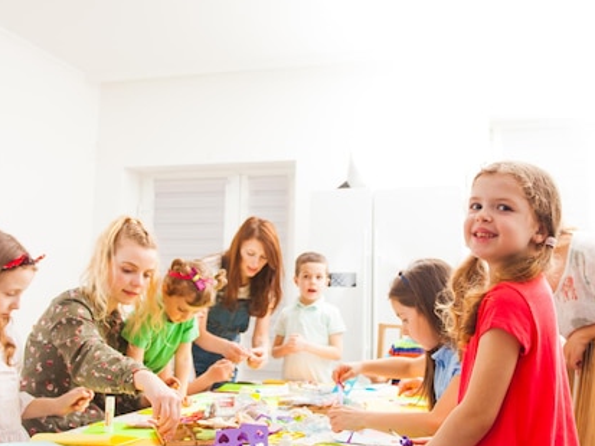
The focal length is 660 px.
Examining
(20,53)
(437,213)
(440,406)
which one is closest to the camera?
(440,406)

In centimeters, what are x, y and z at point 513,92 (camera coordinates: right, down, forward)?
(149, -90, 446)

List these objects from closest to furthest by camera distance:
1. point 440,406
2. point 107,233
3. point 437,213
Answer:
point 440,406 < point 107,233 < point 437,213

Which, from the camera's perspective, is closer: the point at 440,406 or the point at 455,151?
the point at 440,406

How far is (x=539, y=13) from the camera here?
3858mm

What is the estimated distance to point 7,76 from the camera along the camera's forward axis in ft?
14.9

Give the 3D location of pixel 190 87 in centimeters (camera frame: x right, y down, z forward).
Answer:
(-84, -107, 519)

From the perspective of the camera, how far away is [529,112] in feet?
15.1

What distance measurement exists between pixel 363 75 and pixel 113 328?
315 cm

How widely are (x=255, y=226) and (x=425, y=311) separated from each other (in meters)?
1.56

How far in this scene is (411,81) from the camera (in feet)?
15.2

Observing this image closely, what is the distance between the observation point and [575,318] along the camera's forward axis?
197cm

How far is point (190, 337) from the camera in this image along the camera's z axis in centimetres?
248

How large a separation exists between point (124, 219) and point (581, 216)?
134 inches

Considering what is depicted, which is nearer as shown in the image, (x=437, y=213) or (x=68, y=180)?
(x=437, y=213)

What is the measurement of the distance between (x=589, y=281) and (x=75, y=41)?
3914 millimetres

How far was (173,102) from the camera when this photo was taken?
5.23 m

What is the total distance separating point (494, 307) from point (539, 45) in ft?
11.6

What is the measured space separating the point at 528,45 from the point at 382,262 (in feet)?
5.80

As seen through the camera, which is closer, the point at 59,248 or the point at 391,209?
the point at 391,209

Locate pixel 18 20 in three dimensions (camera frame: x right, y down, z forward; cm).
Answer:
(-181, -131, 432)

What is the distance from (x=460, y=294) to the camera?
1.52m

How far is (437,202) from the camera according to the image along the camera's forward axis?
12.8ft
